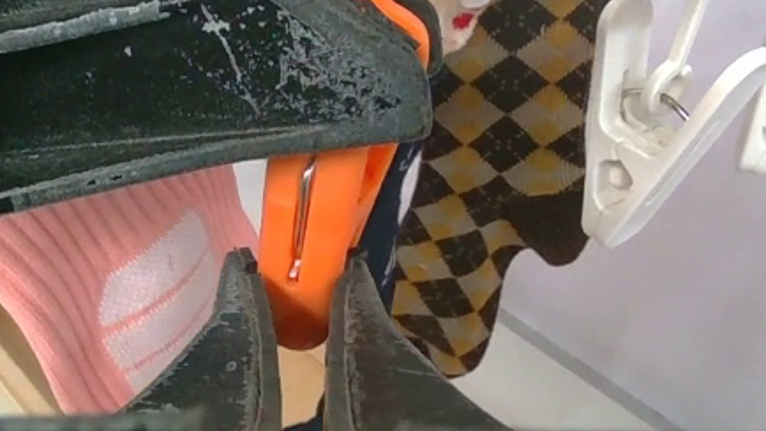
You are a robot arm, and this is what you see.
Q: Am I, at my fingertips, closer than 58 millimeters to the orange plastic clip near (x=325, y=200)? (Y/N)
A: Y.
